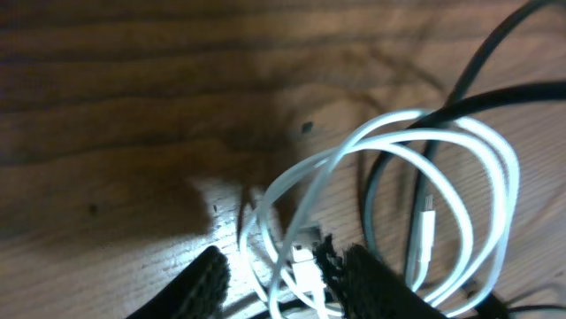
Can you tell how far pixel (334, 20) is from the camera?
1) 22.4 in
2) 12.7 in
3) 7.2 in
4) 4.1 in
4
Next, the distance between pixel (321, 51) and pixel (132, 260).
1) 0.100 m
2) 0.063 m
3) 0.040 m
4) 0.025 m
1
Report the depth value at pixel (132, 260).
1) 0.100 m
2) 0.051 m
1
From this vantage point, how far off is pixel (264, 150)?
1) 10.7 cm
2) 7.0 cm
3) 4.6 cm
1
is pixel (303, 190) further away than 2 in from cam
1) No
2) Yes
2
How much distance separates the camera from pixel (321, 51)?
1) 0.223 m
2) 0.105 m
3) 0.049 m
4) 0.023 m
2
